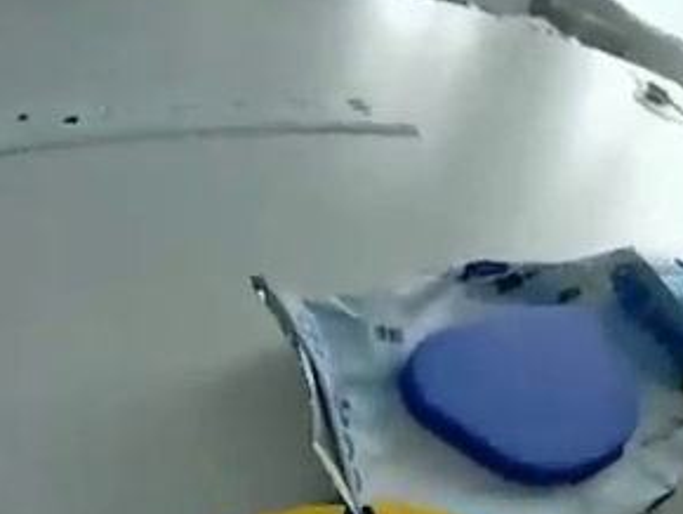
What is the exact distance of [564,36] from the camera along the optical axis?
5.887 feet

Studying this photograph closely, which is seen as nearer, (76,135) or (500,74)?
(76,135)

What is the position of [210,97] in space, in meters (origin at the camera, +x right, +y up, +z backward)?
(-0.086, 0.106, -0.312)

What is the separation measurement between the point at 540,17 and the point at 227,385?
2367 mm

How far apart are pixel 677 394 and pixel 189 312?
21.0cm

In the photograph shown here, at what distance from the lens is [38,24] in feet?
1.26

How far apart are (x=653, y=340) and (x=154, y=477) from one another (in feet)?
0.71

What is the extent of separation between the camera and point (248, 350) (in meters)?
0.17

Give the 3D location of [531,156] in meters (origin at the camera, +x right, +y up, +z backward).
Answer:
(0.149, 0.080, -0.370)

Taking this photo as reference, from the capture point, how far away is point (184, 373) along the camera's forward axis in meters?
0.16

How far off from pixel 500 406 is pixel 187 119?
9.26 inches

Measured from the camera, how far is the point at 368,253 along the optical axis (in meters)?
0.23

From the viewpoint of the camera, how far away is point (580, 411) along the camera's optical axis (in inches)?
6.23

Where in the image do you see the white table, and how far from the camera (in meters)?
(85, 277), 0.175 meters

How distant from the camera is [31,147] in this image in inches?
9.06

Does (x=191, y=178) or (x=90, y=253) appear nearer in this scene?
(x=90, y=253)

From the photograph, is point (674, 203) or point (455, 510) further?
point (674, 203)

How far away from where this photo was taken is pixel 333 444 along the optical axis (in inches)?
4.73
